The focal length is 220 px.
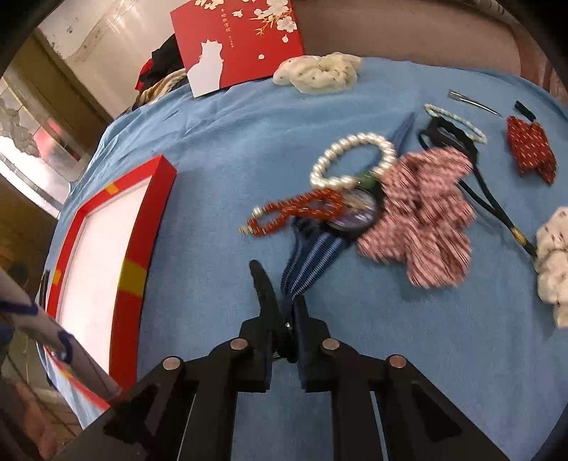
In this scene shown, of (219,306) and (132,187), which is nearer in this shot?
(219,306)

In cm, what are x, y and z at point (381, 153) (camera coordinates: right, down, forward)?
(8.3, -7.5, 15.5)

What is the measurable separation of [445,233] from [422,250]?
0.63 inches

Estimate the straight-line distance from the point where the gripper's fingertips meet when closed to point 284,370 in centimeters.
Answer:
4.2

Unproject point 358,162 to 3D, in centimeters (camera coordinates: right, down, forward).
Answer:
(6.4, -6.6, 15.9)

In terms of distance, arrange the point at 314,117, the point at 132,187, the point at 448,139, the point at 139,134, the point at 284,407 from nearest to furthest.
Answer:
1. the point at 284,407
2. the point at 448,139
3. the point at 314,117
4. the point at 132,187
5. the point at 139,134

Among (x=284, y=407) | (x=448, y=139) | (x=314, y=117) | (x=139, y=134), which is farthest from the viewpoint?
(x=139, y=134)

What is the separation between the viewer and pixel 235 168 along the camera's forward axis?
0.201 metres

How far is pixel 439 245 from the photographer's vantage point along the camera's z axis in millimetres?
91

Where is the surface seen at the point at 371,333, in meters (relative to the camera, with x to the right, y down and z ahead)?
(0.052, 0.051, 0.109)

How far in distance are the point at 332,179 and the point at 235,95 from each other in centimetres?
27.6

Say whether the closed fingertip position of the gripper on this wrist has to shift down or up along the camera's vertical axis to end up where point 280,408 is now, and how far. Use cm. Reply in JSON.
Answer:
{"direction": "down", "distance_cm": 6.2}

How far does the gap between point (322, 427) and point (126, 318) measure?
0.574 feet

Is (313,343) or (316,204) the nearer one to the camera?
(313,343)

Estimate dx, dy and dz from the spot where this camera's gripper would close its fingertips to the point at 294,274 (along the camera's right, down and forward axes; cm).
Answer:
(0.8, -1.8, 0.4)

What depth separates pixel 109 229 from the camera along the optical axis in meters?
0.233

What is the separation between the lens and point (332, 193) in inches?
5.67

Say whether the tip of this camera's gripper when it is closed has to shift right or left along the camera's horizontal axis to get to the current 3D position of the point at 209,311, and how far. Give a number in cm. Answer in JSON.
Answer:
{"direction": "left", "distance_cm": 5.1}

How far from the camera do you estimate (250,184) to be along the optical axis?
0.606ft

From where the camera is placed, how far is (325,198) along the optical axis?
0.480 ft

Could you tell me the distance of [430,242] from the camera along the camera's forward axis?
94 millimetres

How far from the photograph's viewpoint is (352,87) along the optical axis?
21.6 centimetres

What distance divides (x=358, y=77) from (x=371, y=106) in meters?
0.095

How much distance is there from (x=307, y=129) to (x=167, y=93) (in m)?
0.520

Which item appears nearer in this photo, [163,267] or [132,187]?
[163,267]

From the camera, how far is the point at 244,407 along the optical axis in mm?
108
